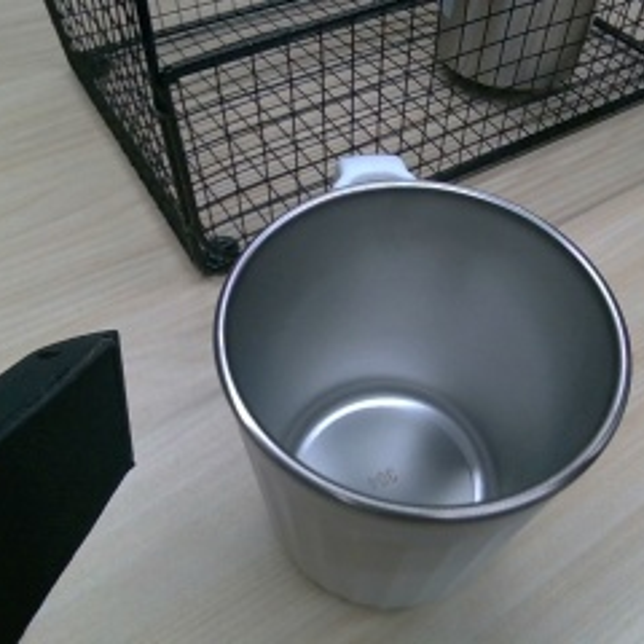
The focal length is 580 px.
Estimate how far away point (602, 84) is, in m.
0.350
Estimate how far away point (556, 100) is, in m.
0.339
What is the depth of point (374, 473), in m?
0.189
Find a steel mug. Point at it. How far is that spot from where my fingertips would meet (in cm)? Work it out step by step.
Where the fingertips would meet: pixel (412, 355), depth ≈ 11.2 cm
Steel mug: pixel (422, 403), depth ≈ 20.1 cm
Forward = object depth - fingertip depth = 20.1 - 11.2 = 8.9 cm
Right of the fingertips ≈ 1.2 cm
Down from the fingertips ≈ 2.2 cm
Straight-line distance = √(forward² + right² + down²) = √(8.9² + 1.2² + 2.2²) = 9.2 cm
